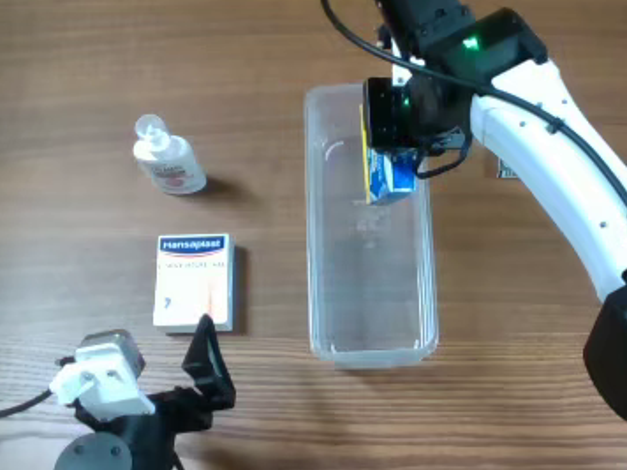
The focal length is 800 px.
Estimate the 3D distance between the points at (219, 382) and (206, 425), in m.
0.04
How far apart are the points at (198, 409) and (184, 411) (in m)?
0.01
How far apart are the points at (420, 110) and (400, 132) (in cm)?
4.6
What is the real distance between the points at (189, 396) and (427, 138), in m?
0.31
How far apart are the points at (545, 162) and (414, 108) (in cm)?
20.0
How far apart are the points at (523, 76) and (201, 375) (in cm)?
37.0
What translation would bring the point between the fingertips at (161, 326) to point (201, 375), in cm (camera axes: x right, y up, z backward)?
5.5, -3.9, 6.7
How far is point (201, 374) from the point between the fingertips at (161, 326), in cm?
9.7
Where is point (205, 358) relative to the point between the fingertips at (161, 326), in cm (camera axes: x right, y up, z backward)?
5.9, -2.3, 7.5
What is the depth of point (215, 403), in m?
0.73
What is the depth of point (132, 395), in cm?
70.0
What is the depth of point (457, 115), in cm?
60.9
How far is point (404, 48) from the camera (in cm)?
66.5
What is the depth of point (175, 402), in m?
0.68
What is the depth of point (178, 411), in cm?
69.8
